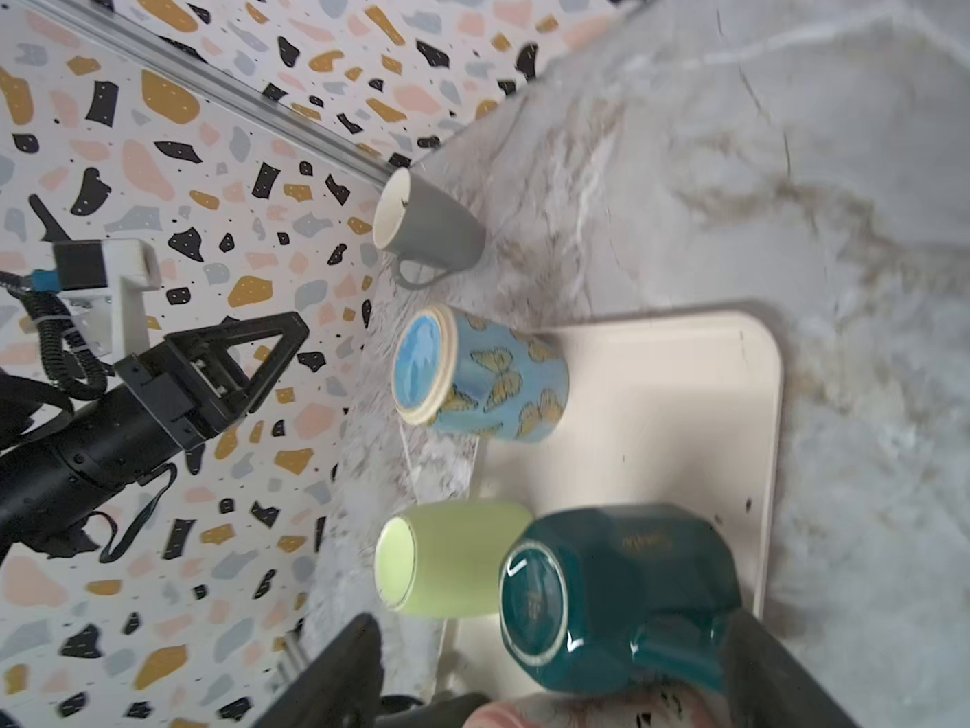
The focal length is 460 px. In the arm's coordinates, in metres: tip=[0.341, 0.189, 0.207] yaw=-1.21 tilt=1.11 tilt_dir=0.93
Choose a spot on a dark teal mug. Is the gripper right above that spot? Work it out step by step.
Dark teal mug: at (619, 589)
Spot straight below the gripper: (848, 599)
Gap right in the image ≈ -0.059 m
Gap up in the image ≈ 0.005 m
Image right, in the arm's axes = (cos(yaw), sin(yaw)) = (cos(-1.21), sin(-1.21)) = (0.353, -0.936)
Image up, in the arm's axes = (-sin(yaw), cos(yaw)) = (0.936, 0.353)
Move = gap right × image right + gap up × image up = -0.059 × (0.353, -0.936) + 0.005 × (0.936, 0.353) = (-0.016, 0.057) m
Target = tip + move = (0.341, 0.189) + (-0.016, 0.057) = (0.325, 0.246) m
Distance to move = √((-0.016)² + 0.057²) = 0.059 m
Lined up (within 0.02 m)? 0.059 ≥ 0.02, so no
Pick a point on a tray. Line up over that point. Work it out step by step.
Tray: at (669, 423)
Spot straight below the gripper: (848, 599)
Gap right in the image ≈ -0.081 m
Gap up in the image ≈ 0.096 m
Image right, in the arm's axes = (cos(yaw), sin(yaw)) = (cos(-1.21), sin(-1.21)) = (0.353, -0.936)
Image up, in the arm's axes = (-sin(yaw), cos(yaw)) = (0.936, 0.353)
Move = gap right × image right + gap up × image up = -0.081 × (0.353, -0.936) + 0.096 × (0.936, 0.353) = (0.061, 0.110) m
Target = tip + move = (0.341, 0.189) + (0.061, 0.110) = (0.402, 0.299) m
Distance to move = √(0.061² + 0.110²) = 0.126 m
Lined up already (within 0.02 m)? 0.126 ≥ 0.02, so no
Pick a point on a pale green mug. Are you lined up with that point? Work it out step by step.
Pale green mug: at (441, 549)
Spot straight below the gripper: (848, 599)
Gap right in the image ≈ -0.213 m
Gap up in the image ≈ 0.026 m
Image right, in the arm's axes = (cos(yaw), sin(yaw)) = (cos(-1.21), sin(-1.21)) = (0.353, -0.936)
Image up, in the arm's axes = (-sin(yaw), cos(yaw)) = (0.936, 0.353)
Move = gap right × image right + gap up × image up = -0.213 × (0.353, -0.936) + 0.026 × (0.936, 0.353) = (-0.051, 0.209) m
Target = tip + move = (0.341, 0.189) + (-0.051, 0.209) = (0.290, 0.398) m
Distance to move = √((-0.051)² + 0.209²) = 0.215 m
Lined up (within 0.02 m)? 0.215 ≥ 0.02, so no
